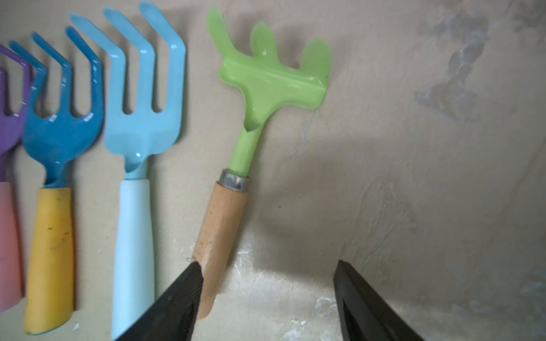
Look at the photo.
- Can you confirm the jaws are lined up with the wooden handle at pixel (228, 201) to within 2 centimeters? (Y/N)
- N
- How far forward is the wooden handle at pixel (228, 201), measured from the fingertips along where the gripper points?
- ~3.7 centimeters
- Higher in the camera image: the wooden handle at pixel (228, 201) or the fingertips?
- the wooden handle at pixel (228, 201)
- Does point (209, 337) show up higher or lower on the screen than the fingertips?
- lower
